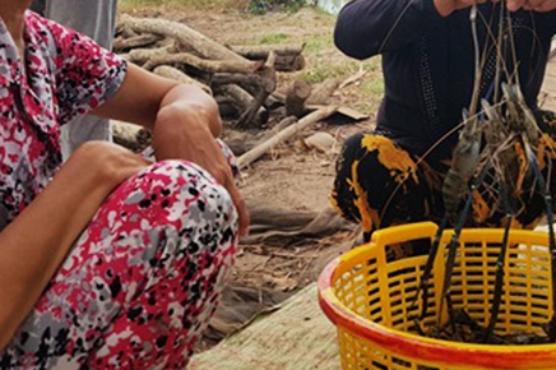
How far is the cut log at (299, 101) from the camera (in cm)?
569.9
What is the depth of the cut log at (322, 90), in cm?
623.0
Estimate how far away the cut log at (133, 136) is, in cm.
507.8
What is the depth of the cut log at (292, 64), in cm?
666.0
